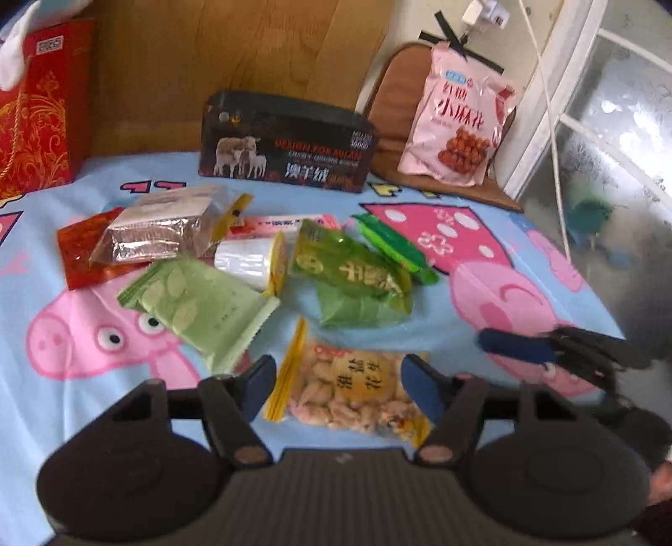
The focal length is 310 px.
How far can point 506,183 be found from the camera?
0.663m

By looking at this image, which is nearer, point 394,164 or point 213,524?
point 213,524

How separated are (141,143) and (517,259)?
0.538 m

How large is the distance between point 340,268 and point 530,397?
14.3 cm

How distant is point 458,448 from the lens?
0.061m

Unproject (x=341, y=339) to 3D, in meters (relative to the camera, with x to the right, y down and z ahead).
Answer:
(-0.001, 0.033, 0.202)

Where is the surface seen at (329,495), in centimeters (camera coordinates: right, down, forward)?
(-0.3, 3.8, 4.8)

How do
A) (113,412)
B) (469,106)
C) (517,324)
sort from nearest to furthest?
(113,412) → (517,324) → (469,106)

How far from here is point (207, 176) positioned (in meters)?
0.307

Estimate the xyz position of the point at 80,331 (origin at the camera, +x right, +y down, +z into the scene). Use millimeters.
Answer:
(-163, 27, 141)

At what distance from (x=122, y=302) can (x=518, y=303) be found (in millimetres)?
352

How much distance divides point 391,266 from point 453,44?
18.39 inches

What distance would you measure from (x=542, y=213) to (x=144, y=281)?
0.762m

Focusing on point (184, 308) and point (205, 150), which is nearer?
point (184, 308)

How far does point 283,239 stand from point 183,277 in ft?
0.234

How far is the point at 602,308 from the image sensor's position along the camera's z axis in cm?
38.1

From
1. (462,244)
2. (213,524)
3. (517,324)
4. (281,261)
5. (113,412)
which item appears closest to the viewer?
(213,524)

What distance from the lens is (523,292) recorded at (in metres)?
0.317

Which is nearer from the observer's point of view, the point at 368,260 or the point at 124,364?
the point at 124,364

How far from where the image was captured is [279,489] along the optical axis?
5.0 centimetres

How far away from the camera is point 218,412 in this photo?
0.245 feet

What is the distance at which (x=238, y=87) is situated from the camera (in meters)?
0.349

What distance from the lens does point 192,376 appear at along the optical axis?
0.153 meters
